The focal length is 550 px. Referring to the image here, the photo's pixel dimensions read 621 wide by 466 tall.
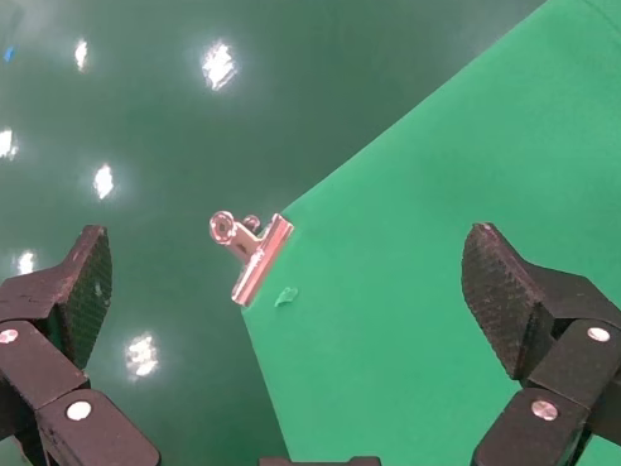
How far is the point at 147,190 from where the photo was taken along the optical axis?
0.522 meters

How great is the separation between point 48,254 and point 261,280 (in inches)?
13.76

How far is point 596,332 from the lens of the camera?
11.0 centimetres

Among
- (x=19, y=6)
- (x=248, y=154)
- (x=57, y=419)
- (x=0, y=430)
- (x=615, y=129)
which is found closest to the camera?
(x=57, y=419)

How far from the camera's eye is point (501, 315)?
0.139 metres

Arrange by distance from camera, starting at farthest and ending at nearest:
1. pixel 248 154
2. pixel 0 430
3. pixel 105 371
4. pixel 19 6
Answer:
pixel 19 6
pixel 105 371
pixel 248 154
pixel 0 430

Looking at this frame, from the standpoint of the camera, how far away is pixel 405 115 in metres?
0.358

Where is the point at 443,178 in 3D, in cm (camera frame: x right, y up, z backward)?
(7.9, 3.3, -34.0)

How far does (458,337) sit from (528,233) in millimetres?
71

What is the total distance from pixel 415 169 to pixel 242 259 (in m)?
0.153

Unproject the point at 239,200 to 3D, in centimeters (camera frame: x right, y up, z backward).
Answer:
(-5.9, 2.7, -44.4)

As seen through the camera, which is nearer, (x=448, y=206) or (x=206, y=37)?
(x=448, y=206)

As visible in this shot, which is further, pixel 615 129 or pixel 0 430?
pixel 615 129

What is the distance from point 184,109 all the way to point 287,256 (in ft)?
0.605

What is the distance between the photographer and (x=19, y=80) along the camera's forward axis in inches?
28.34

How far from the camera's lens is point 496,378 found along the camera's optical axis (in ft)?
1.032

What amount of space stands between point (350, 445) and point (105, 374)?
29.4 cm

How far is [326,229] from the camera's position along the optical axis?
1.280 feet

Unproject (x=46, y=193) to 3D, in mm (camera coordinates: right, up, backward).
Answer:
(-327, 48, -648)

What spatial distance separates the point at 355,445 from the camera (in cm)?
36.6

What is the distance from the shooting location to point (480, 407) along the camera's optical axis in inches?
12.55

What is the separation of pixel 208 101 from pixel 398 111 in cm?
18.9

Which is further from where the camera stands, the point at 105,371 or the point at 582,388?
the point at 105,371
